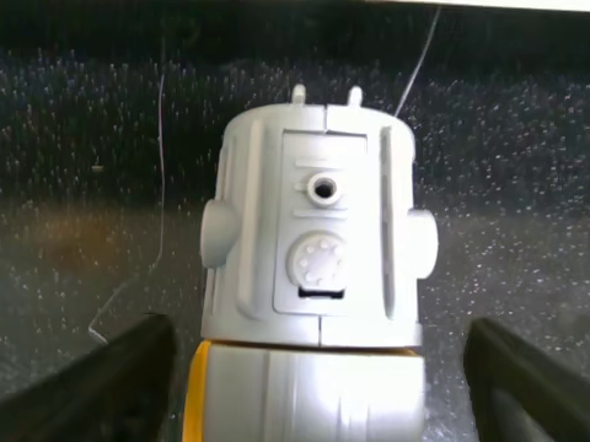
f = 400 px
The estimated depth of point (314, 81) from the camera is 6.7 inches.
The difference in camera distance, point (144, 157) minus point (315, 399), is 3.1 inches.
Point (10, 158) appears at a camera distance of 6.0 inches.
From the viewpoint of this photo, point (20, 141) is 6.1 inches away.
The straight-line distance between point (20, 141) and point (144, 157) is 1.9 inches.
